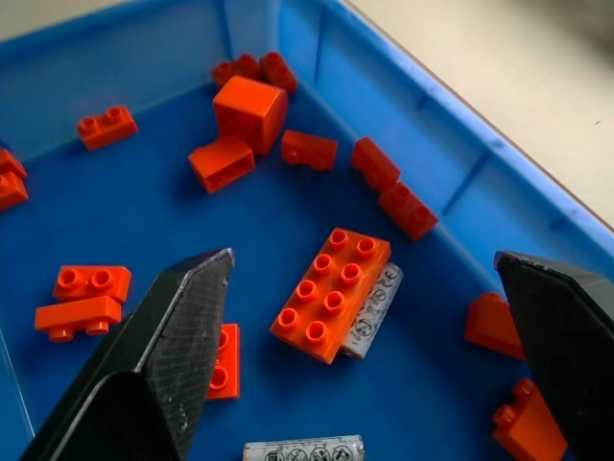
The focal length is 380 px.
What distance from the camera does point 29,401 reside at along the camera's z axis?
0.15 m

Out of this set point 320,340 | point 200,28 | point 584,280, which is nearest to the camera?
point 584,280

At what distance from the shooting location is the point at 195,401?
0.240ft

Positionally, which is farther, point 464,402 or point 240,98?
point 240,98

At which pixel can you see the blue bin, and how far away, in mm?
(451, 173), 176 mm

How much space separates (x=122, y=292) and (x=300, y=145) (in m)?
0.11

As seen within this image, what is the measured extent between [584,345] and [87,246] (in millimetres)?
195

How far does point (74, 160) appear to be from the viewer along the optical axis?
0.682 feet

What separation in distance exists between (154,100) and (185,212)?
3.19 inches

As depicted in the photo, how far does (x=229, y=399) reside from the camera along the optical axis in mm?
153

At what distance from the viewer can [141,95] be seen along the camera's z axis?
22.0cm

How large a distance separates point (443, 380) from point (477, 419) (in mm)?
19

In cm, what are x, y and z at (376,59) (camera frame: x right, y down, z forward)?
(3.6, -8.2, 18.1)

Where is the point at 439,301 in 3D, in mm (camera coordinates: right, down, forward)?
(65, 33, 178)

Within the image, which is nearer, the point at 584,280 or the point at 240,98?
the point at 584,280

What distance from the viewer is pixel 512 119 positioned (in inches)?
9.09

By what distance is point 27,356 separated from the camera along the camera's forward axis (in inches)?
6.31

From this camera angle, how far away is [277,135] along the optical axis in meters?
0.22
